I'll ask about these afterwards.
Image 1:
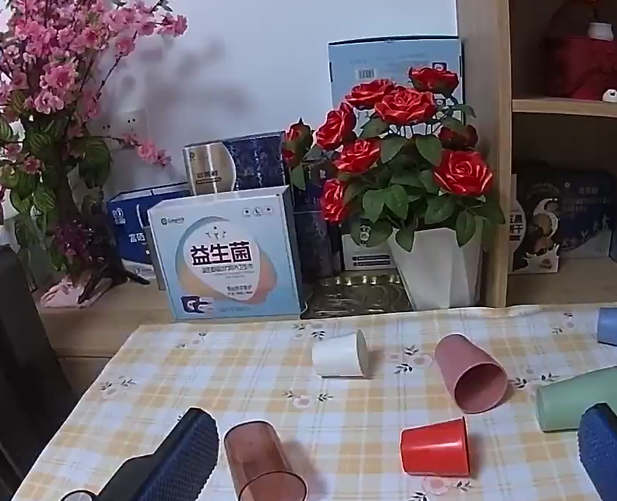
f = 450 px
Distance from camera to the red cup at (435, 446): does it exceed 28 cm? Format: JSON {"answer": true}
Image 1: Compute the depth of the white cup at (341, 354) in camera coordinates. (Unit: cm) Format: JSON {"answer_cm": 59.4}
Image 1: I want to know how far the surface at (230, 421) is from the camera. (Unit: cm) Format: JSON {"answer_cm": 56.2}
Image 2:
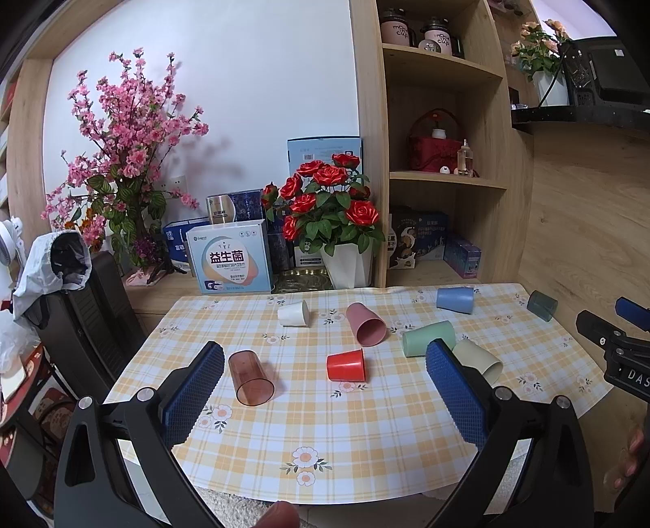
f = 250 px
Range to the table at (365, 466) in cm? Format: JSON {"answer_cm": 28.7}
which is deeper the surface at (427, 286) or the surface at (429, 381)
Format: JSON {"answer": "surface at (427, 286)"}
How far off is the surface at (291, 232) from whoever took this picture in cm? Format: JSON {"answer_cm": 67.9}
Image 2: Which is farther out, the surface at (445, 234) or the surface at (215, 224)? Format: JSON {"answer": "surface at (445, 234)"}
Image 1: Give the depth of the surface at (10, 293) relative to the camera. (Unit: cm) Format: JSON {"answer_cm": 76.0}
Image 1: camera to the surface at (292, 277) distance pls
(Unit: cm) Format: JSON {"answer_cm": 85.0}
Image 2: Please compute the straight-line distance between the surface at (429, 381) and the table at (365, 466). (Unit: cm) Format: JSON {"answer_cm": 22.1}
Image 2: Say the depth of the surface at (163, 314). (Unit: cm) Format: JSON {"answer_cm": 77.8}
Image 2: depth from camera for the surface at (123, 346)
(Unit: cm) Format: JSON {"answer_cm": 66.3}
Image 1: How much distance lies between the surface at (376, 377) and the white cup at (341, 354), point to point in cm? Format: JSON {"answer_cm": 6.6}
